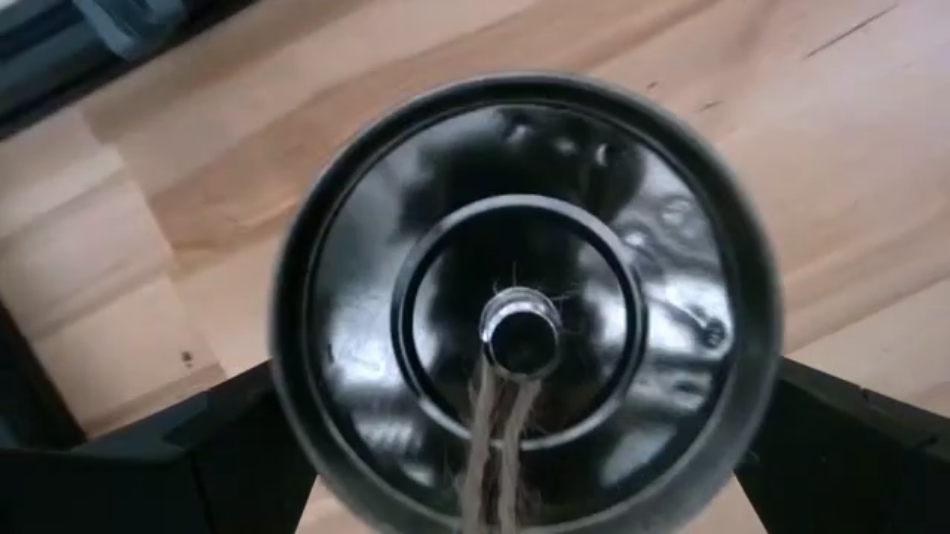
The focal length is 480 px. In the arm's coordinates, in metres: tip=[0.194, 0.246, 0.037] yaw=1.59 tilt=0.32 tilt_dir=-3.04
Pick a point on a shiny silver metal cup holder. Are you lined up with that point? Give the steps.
Shiny silver metal cup holder: at (520, 297)
Where the gripper would land: (523, 355)
Offset right in the image ≈ -0.003 m
Offset up in the image ≈ 0.016 m
Image right, in the arm's axes = (cos(yaw), sin(yaw)) = (cos(1.59), sin(1.59)) = (-0.019, 1.000)
Image up, in the arm's axes = (-sin(yaw), cos(yaw)) = (-1.000, -0.019)
Move = offset right · image right + offset up · image up = -0.003 · (-0.019, 1.000) + 0.016 · (-1.000, -0.019) = (-0.016, -0.003) m
Target = tip + move = (0.194, 0.246) + (-0.016, -0.003) = (0.178, 0.243) m
Distance to move = √((-0.016)² + (-0.003)²) = 0.016 m
Lined up (within 0.02 m)? 0.016 < 0.02, so yes
